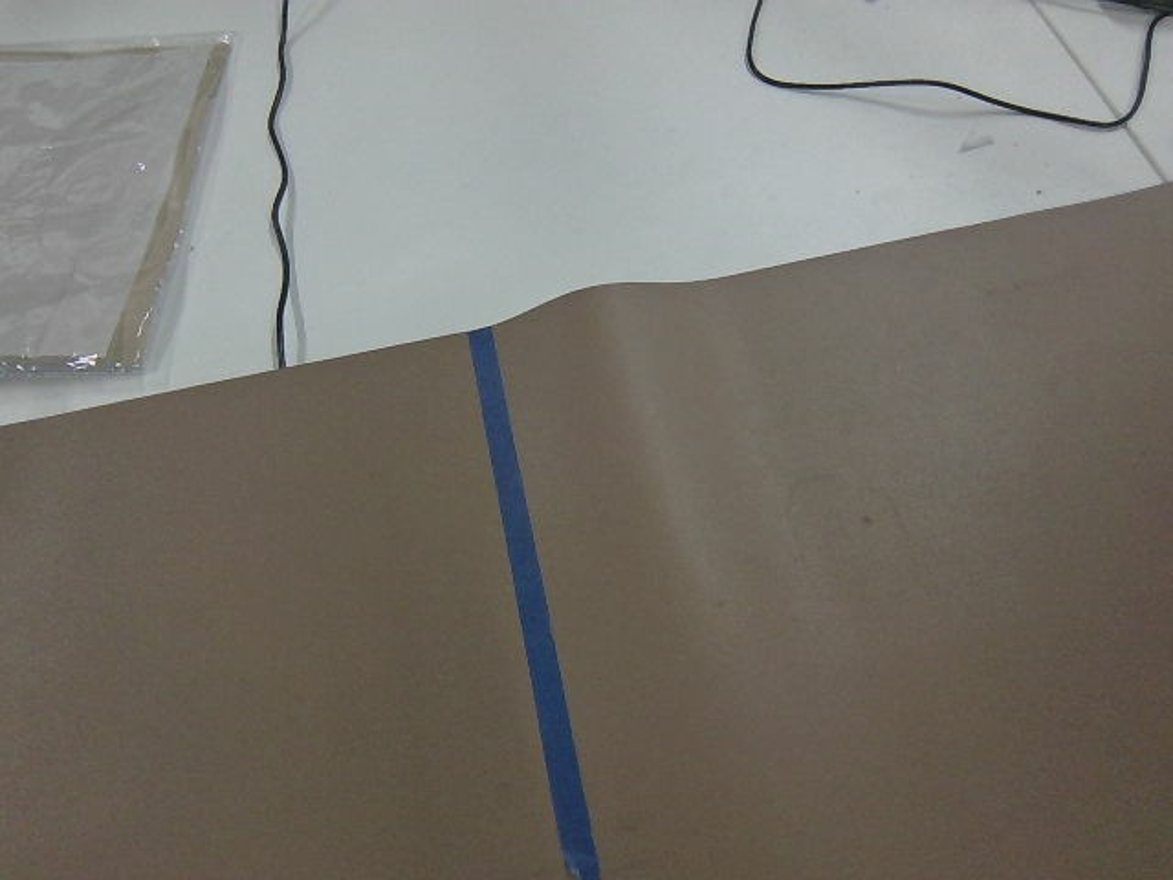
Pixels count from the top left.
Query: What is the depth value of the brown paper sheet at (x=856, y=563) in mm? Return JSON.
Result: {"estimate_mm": 293}
